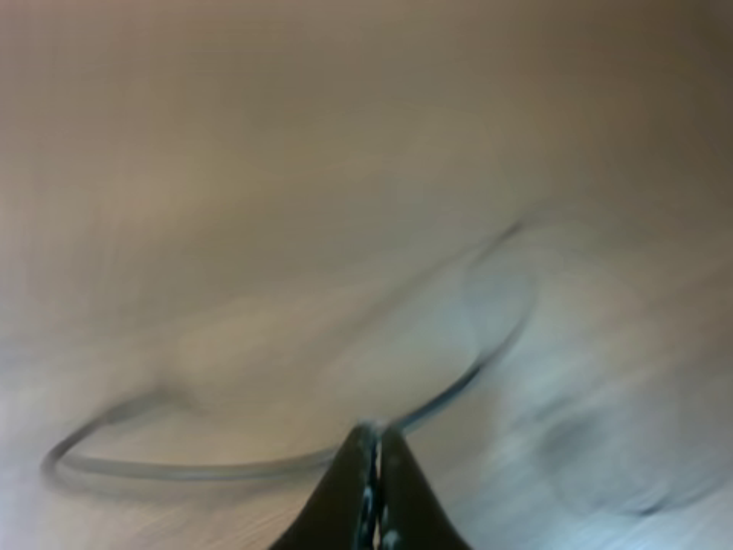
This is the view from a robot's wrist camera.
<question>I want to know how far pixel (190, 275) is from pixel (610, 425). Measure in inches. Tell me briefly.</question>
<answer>About 11.4 inches.</answer>
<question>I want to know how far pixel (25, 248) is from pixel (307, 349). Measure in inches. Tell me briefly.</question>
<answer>About 5.6 inches.</answer>
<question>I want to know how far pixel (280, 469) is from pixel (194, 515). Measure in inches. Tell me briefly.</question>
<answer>About 1.7 inches.</answer>
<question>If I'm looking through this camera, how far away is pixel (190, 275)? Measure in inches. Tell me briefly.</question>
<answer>It's roughly 10.2 inches from the lens.</answer>
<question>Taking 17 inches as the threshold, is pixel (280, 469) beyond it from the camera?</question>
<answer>no</answer>
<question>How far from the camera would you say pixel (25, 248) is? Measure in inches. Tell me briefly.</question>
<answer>9.2 inches.</answer>
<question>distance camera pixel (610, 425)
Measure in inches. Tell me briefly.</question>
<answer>Roughly 13.2 inches from the viewpoint.</answer>
